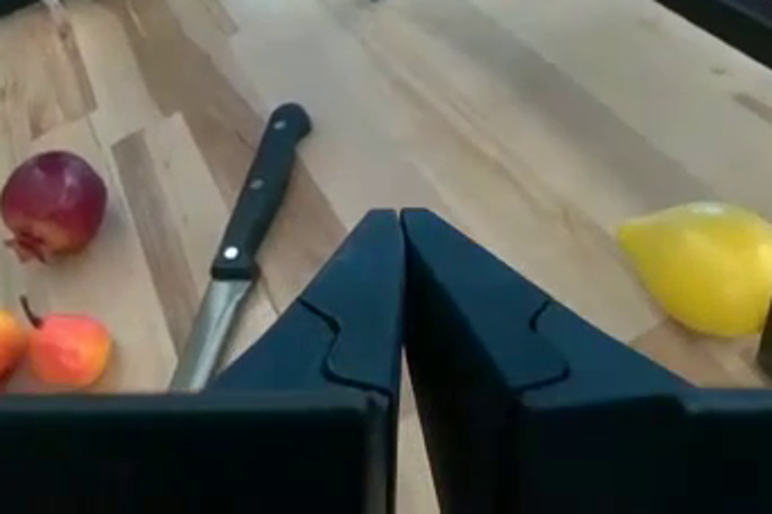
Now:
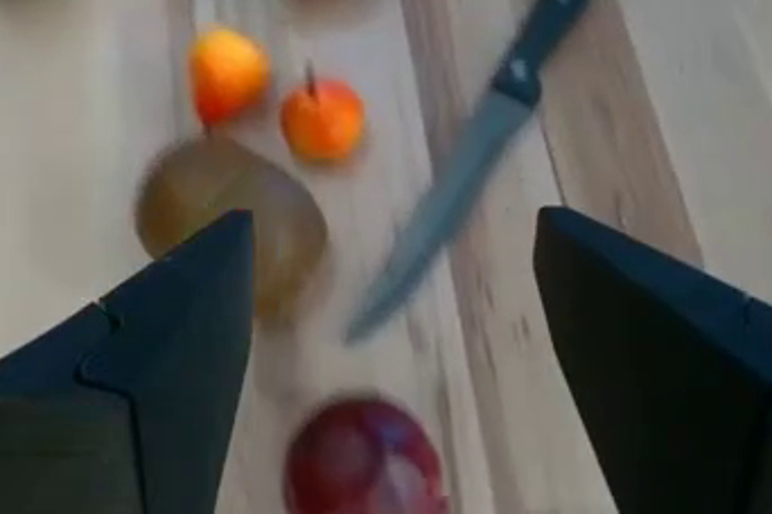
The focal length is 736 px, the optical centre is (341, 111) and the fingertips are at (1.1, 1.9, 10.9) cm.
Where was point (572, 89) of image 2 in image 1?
[287, 253]
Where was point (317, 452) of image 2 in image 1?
out of view
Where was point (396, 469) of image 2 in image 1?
out of view
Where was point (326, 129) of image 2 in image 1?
[64, 352]
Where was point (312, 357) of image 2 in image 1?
out of view
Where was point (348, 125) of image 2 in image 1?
[90, 346]
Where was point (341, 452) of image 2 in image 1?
out of view
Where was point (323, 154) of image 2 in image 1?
[67, 377]
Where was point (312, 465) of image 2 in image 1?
out of view
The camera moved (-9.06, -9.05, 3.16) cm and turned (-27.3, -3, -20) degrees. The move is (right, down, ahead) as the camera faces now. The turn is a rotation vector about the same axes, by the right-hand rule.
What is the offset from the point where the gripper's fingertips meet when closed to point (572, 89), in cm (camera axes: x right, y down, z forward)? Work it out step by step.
In image 1: (287, 253)
Lens distortion: small
Without the rotation = (287, 253) rotated by (27.3, 3, 20) degrees = (341, -119)
Shift in x = 341 - 572 = -231 px
Pixels from centre = 341 - 341 = 0 px
Depth = (focal length × move right - pixels from centre × move ahead) / shift = (736 × (-9.06) - 0 × 3.16) / (-231) = (-6668.16 - 0) / (-231) = -6668.16 / (-231) = 28.9 cm
Right of the camera = (x - centre x) × depth / focal length = (572 - 341) × 28.9 / 736 = 9.1 cm
Down from the camera = (y - centre y) × depth / focal length = (89 - 111) × 28.9 / 736 = -0.9 cm
Offset = (right, down, depth) - fingertips = (9.1, -0.9, 28.9) - (1.1, 1.9, 10.9) = (8.0, -2.8, 18.0) cm
If I closed now, would that point be between the fingertips? no
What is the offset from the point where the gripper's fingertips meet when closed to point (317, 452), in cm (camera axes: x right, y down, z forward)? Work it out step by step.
In image 1: out of view, so can't triangulate
Depth by eye ≈ 21.6 cm
Right of the camera = (x - centre x) × depth / focal length = (317 - 341) × 21.6 / 736 = -0.7 cm
Down from the camera = (y - centre y) × depth / focal length = (452 - 111) × 21.6 / 736 = 10.0 cm
Offset = (right, down, depth) - fingertips = (-0.7, 10.0, 21.6) - (1.1, 1.9, 10.9) = (-1.8, 8.1, 10.7) cm
If I closed now, would that point be between the fingertips? no
